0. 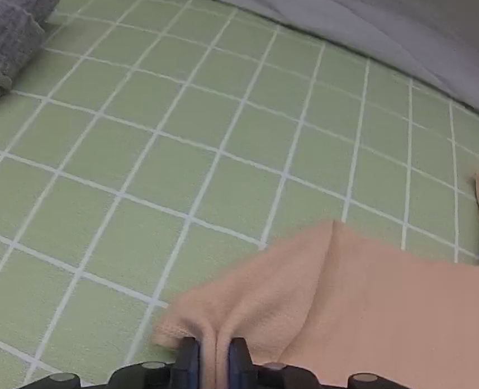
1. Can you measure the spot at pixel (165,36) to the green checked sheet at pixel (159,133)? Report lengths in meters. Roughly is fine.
0.10 metres
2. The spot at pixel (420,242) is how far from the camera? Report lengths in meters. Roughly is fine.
0.23 metres
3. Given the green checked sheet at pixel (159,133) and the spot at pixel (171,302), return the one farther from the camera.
the green checked sheet at pixel (159,133)
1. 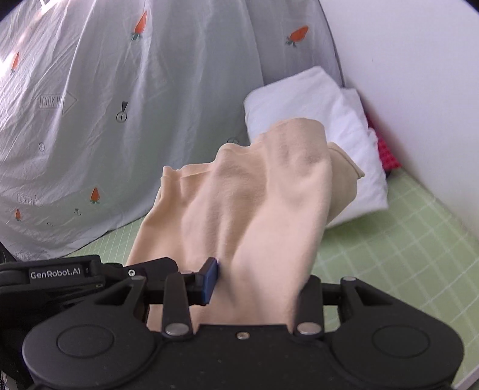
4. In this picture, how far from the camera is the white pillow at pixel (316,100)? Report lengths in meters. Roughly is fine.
0.40 metres
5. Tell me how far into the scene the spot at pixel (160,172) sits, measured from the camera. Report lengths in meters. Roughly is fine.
0.60 metres
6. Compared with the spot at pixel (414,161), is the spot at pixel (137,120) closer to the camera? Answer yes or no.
no
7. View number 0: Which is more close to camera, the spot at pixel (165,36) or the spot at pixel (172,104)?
the spot at pixel (172,104)
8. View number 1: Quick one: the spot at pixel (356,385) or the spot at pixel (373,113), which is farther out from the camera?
the spot at pixel (373,113)
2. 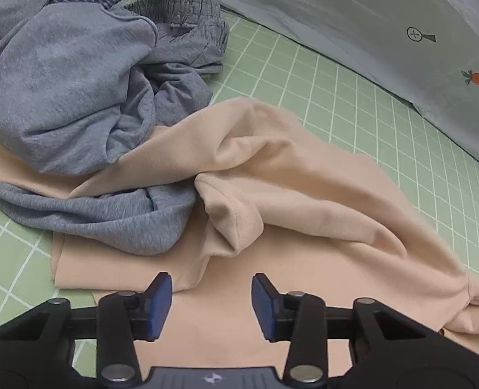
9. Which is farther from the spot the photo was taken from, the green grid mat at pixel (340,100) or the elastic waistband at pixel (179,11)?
the green grid mat
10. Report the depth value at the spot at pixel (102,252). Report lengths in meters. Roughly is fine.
0.24 metres
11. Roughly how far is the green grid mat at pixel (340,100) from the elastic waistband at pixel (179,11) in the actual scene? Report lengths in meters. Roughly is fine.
0.27 metres
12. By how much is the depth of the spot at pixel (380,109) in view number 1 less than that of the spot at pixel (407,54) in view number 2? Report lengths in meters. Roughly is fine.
0.09 metres
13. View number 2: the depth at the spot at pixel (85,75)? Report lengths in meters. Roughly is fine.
0.26 metres
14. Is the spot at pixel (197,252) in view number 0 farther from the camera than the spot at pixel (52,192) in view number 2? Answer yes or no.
no
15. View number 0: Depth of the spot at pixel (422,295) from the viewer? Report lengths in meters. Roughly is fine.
0.19 metres
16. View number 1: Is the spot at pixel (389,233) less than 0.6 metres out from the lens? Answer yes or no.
yes
